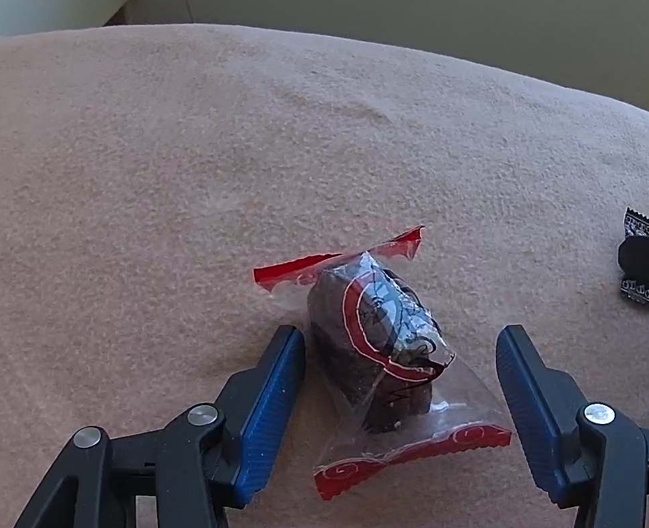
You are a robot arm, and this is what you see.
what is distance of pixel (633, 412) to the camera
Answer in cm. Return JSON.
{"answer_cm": 12.3}
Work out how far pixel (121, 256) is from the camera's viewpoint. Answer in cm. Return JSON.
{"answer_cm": 13.7}
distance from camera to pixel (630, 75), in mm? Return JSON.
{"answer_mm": 586}
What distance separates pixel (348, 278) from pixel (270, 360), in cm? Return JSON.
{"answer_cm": 3.0}
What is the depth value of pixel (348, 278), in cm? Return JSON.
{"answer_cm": 11.0}
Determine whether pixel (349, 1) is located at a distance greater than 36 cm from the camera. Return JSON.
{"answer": true}
